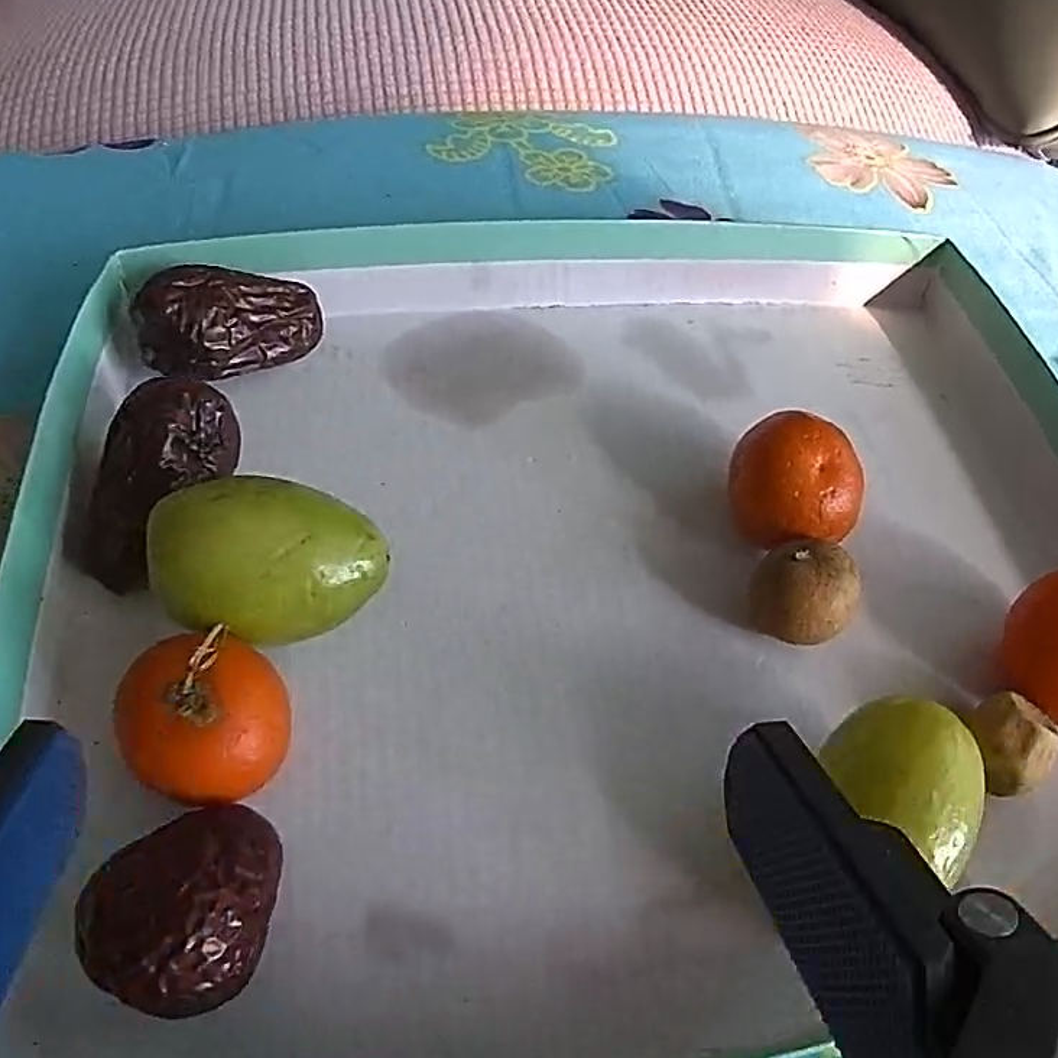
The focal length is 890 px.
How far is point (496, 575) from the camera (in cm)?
21.6
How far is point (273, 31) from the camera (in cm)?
44.6
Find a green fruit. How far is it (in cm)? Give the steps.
Location: (262, 557)
Opposite edges: (148, 560), (388, 560)
Size in pixels = 388 - 148 = 240 px
Real size ≈ 5.2 cm
Distance from the camera = focal length * real size / size in pixels = 890 * 5.2 / 240 = 19.3 cm
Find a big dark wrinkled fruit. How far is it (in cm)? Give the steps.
Location: (174, 432)
Opposite edges: (79, 562), (216, 389)
Size in pixels = sqrt((216 - 79)^2 + (562 - 389)^2) = 221 px
Real size ≈ 5.5 cm
Distance from the camera = focal length * real size / size in pixels = 890 * 5.5 / 221 = 22.1 cm
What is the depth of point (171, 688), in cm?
16.4
